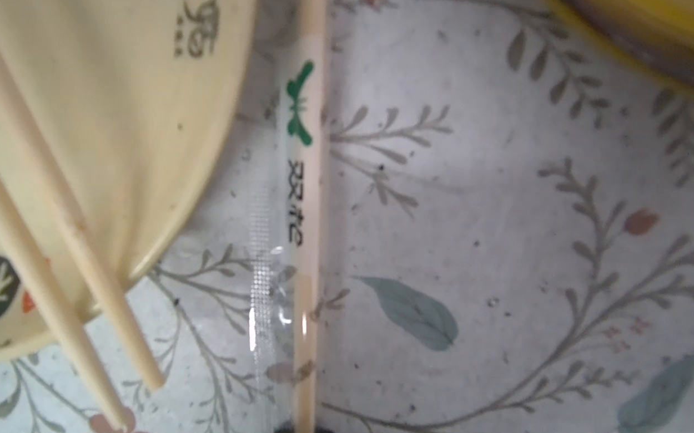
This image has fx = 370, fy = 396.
Operator: So how far away from us is point 329,254 in this picture?
a: 4 cm
b: 9 cm
c: 2 cm
d: 1 cm
Robot: b: 9 cm
Operator: So how far away from us is point 298,279 in this picture?
a: 9 cm
b: 19 cm
Robot: a: 9 cm
Operator: So how far away from us is point 136,386 in this picture?
a: 14 cm
b: 9 cm
Robot: b: 9 cm
Operator: So how far away from us is point 15,18 in this picture?
a: 15 cm
b: 31 cm
c: 4 cm
d: 7 cm
Robot: d: 7 cm
Operator: So how far away from us is point 236,162 in this picture?
a: 15 cm
b: 8 cm
Robot: b: 8 cm
